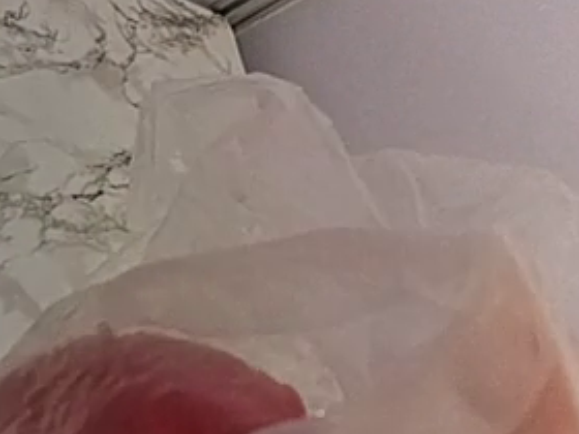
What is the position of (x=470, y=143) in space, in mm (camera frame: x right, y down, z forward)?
(172, -70, 649)

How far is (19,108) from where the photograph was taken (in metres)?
0.416

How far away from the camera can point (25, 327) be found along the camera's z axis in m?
0.358

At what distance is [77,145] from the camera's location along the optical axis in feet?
1.481

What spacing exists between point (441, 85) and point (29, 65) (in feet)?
1.286

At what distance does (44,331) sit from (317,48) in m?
0.466

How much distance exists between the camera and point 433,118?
66.7 centimetres

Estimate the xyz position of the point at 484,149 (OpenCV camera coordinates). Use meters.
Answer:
(0.184, -0.064, 0.641)

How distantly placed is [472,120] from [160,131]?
0.973 feet

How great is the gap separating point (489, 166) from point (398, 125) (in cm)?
10.1

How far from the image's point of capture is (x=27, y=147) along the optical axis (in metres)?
0.411

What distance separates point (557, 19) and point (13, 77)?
0.478 metres

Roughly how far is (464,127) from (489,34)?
0.094 m

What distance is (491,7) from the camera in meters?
0.641

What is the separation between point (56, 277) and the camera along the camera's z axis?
39.2cm

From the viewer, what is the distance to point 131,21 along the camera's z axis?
56.6 cm

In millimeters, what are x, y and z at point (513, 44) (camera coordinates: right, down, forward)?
(215, -163, 630)

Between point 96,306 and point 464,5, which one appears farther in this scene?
point 464,5

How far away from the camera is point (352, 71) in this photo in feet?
2.327
